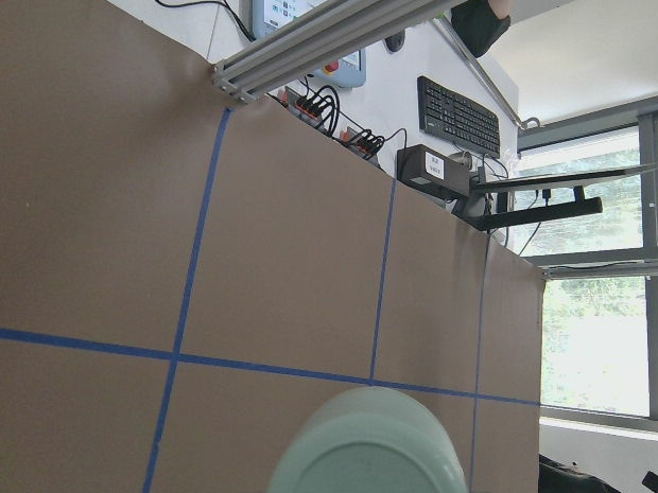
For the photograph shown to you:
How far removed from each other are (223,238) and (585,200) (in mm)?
969

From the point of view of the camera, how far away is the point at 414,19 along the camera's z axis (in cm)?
51.3

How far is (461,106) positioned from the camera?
1412 millimetres

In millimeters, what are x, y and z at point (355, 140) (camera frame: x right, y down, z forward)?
(54, -220, 1020)

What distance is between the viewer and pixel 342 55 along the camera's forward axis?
1.929 ft

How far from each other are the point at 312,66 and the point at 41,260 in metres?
0.381

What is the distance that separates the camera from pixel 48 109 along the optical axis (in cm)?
53.0

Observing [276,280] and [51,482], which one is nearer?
[51,482]

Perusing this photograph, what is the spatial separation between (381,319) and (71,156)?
1.912 ft

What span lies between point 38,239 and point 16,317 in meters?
0.082

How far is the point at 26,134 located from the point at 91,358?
0.815ft

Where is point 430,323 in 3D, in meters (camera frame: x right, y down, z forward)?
(0.213, 0.163, 1.034)

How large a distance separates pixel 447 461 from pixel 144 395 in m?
0.509

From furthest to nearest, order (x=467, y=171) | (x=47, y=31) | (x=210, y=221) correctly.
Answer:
(x=467, y=171), (x=210, y=221), (x=47, y=31)

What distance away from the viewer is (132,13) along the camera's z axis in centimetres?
72.3

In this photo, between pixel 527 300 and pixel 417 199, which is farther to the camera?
pixel 527 300

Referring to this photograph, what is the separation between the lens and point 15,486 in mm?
479

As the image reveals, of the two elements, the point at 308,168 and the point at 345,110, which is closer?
the point at 308,168

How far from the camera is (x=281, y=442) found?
72.3 cm

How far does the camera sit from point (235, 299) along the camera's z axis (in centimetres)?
68.4

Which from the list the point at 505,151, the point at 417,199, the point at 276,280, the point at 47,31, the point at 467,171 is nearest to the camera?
the point at 47,31

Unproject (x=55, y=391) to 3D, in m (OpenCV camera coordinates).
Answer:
(-0.285, 0.152, 0.513)

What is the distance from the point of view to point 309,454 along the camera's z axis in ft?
0.505
